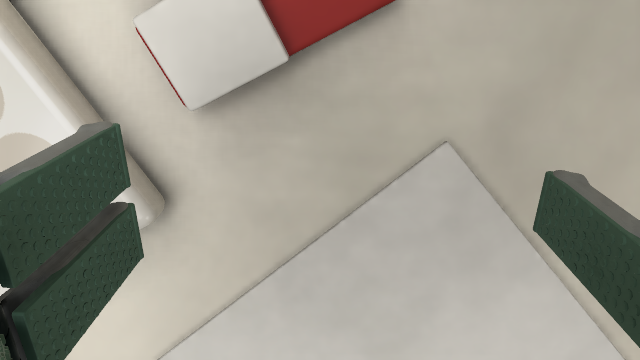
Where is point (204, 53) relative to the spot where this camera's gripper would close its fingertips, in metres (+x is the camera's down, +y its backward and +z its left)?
(-0.070, -0.039, 0.063)

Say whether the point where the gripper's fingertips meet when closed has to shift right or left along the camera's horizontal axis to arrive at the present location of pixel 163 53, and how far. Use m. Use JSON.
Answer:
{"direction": "left", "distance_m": 0.083}

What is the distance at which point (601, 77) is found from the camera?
241 millimetres

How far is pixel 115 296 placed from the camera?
0.311 meters

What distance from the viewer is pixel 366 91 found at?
0.248m

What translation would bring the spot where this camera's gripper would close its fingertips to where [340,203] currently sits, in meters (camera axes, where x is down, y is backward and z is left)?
(0.008, -0.101, -0.008)

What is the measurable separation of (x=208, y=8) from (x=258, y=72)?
3.7 centimetres

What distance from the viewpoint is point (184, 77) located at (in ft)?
0.720

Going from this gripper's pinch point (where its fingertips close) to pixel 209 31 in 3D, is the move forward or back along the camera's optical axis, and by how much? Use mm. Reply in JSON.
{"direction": "forward", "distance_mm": 35}

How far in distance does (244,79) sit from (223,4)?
0.036 m

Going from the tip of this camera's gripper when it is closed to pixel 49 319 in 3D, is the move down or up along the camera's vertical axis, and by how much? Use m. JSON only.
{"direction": "down", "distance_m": 0.034}

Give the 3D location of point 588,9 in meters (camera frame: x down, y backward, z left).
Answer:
(-0.090, -0.228, -0.141)

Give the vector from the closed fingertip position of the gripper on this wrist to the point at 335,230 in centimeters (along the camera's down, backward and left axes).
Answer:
(2.6, -10.6, -0.5)

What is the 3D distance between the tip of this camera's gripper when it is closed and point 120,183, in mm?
83

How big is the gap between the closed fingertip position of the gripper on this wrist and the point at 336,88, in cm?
9.3

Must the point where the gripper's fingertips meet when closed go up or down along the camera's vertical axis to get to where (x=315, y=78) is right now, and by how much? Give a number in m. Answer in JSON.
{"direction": "up", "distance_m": 0.065}

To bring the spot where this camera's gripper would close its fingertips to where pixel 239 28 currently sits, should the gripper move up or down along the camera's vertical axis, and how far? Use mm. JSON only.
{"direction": "up", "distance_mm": 80}

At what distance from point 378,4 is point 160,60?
111 mm

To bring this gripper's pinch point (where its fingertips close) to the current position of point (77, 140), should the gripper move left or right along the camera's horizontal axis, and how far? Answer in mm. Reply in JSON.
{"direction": "left", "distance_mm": 86}

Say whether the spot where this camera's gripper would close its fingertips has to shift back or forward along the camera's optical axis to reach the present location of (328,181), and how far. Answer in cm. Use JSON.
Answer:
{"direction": "forward", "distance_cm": 9.5}
